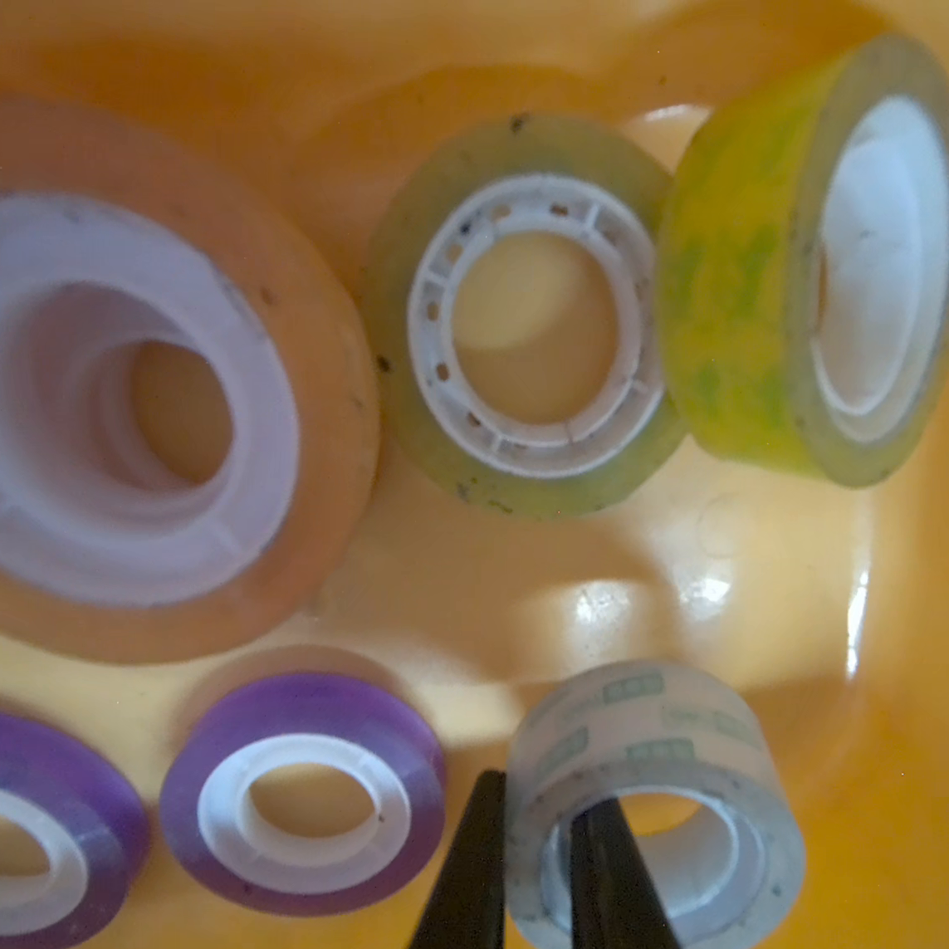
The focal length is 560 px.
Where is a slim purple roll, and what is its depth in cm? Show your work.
Location: (331, 721)
Edge pixels: (161, 794), (443, 794)
Size in pixels = 443 − 161 = 282 px
Real size ≈ 5.3 cm
Distance from the camera = focal length × real size / size in pixels = 560 × 5.3 / 282 = 10.5 cm
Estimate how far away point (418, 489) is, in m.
0.099
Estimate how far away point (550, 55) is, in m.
0.077
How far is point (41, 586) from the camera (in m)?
0.064
